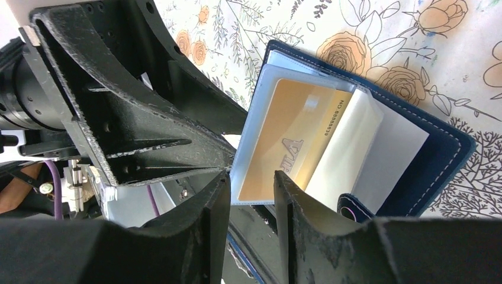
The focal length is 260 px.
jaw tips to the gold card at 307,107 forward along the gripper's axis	3 centimetres
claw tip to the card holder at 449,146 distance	10 centimetres
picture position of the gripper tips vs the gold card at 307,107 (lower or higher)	lower
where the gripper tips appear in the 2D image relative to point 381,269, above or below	above
